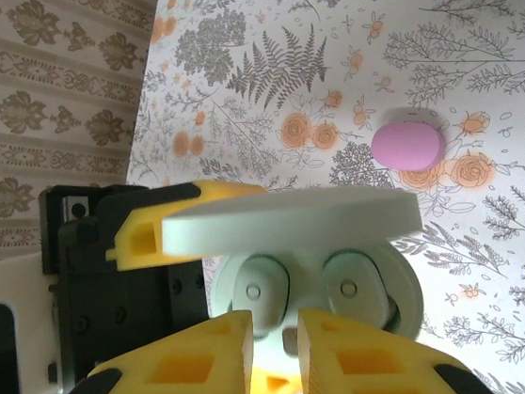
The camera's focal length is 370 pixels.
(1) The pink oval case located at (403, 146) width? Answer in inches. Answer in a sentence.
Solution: From the image, the width of the pink oval case located at (403, 146) is estimated at 1.6 inches.
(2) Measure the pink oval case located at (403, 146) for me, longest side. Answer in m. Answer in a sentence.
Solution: Based on the photo, the length of the pink oval case located at (403, 146) is estimated at 0.059 metres.
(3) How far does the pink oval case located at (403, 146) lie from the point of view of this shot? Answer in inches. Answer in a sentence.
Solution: The distance between the lens and the pink oval case located at (403, 146) is 12.2 inches.
